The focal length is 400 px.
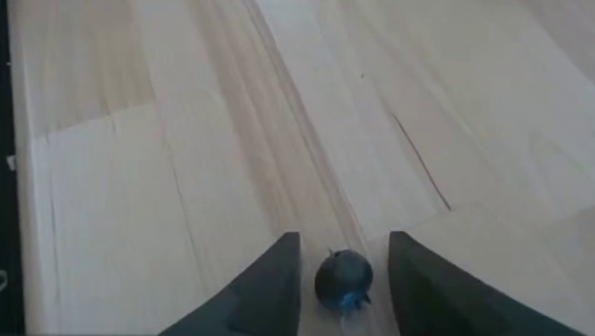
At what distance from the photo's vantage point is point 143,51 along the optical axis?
0.138m

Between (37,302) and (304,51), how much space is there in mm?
107

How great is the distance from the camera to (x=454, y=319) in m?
0.060

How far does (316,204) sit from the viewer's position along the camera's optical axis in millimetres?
116

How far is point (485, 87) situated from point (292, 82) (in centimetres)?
6.2

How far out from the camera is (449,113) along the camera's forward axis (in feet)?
0.406

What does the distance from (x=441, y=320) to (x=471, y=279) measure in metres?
0.010

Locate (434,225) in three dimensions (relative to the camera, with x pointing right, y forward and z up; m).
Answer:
(0.039, 0.110, -0.016)

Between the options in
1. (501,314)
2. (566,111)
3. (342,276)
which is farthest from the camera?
(566,111)

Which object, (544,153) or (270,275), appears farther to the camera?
(544,153)

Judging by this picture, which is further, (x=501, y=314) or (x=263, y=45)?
(x=263, y=45)

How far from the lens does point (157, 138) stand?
0.405ft

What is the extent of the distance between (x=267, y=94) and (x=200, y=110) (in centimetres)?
2.2

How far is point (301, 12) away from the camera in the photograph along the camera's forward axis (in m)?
0.140

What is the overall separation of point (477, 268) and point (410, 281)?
1.33 inches

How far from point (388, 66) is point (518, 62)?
0.042 m

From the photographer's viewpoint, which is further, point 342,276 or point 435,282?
point 342,276

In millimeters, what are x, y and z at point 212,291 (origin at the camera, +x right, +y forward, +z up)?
(-22, 103, -32)

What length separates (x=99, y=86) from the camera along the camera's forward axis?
133 millimetres

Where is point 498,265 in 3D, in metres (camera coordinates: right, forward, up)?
(0.054, 0.104, -0.026)

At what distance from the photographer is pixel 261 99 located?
0.129 m

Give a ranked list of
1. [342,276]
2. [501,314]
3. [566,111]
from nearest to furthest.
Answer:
1. [501,314]
2. [342,276]
3. [566,111]

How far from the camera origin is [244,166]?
0.398 feet
